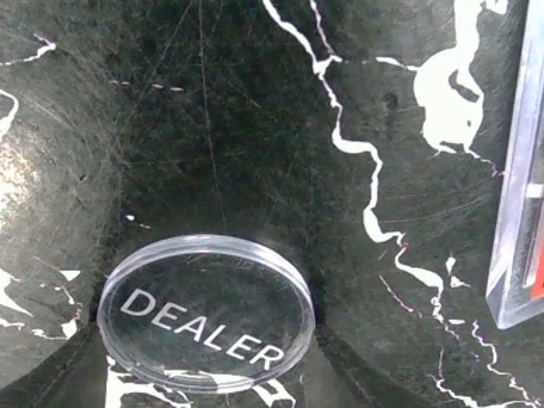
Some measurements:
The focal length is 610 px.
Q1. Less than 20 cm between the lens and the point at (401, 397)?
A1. yes

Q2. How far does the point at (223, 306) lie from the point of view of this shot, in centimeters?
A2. Maybe 13.5 cm.

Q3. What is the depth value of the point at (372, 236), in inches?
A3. That's 5.1 in.

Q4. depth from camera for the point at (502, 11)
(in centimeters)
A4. I'd say 10.3 cm.

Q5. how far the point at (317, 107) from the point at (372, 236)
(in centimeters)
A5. 3.3 cm or so.

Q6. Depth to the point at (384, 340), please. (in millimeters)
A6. Roughly 152 mm from the viewpoint.

